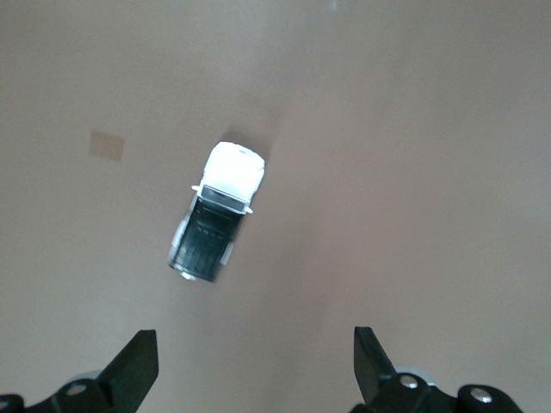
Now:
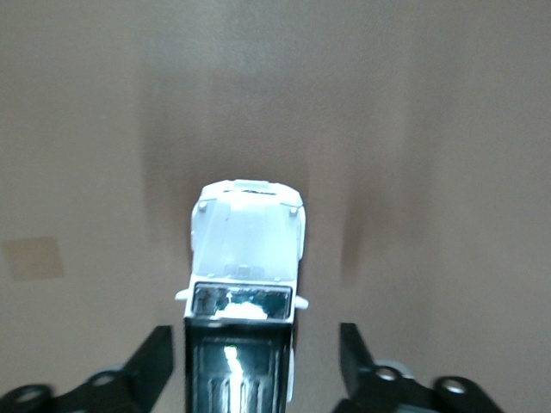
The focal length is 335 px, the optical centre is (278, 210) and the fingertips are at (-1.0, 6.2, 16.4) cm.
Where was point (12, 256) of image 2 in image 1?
[94, 140]
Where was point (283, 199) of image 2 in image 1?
[257, 159]
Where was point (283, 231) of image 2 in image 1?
[252, 175]
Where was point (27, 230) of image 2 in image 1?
[109, 129]
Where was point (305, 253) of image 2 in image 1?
[257, 190]
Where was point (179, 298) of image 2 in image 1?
[193, 188]
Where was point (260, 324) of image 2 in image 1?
[229, 211]
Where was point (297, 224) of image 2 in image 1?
[259, 175]
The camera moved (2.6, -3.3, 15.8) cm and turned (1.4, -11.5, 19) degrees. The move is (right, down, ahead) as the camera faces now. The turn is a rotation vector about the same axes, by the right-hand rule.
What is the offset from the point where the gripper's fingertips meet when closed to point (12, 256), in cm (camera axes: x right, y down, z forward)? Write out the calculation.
In image 1: (94, 140)
Lens distortion: small
Without the rotation = (94, 140) rotated by (-1.4, 11.5, -19) degrees = (163, 202)
Parallax in x = 163 - 12 = 151 px
Pixels from centre = 163 - 278 = -115 px
Depth = (focal length * move right - pixels from centre * move ahead) / parallax = (335 * 2.6 - (-115) * 15.8) / 151 = (871 - (-1817)) / 151 = 2688 / 151 = 17.8 cm
Right of the camera ~ -14.3 cm
Down from the camera ~ 2.5 cm
From the fingertips = (right, down, depth) - fingertips = (-14.3, 2.5, 17.8) - (-1.0, 6.2, 16.4) = (-13.3, -3.7, 1.4) cm
Is that point where the fingertips would close? no
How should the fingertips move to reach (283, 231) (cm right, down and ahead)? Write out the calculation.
In image 1: (252, 175)
Lens distortion: small
Without the rotation = (252, 175) rotated by (-1.4, 11.5, -19) degrees = (310, 182)
Parallax in y = 182 - 231 = -49 px
Pixels from centre = 182 - 210 = -28 px
Depth = (focal length * move down - pixels from centre * move ahead) / parallax = (335 * (-3.3) - (-28) * 15.8) / (-49) = (-1105.5 - (-442.4)) / (-49) = -663.1 / (-49) = 13.5 cm
Right of the camera = (x - centre x) * depth / focal length = (283 - 278) * 13.5 / 335 = 0.2 cm
Down from the camera = (y - centre y) * depth / focal length = (231 - 210) * 13.5 / 335 = 0.8 cm
From the fingertips = (right, down, depth) - fingertips = (0.2, 0.8, 13.5) - (-1.0, 6.2, 16.4) = (1.2, -5.4, -2.9) cm
Is that point where the fingertips would close? no
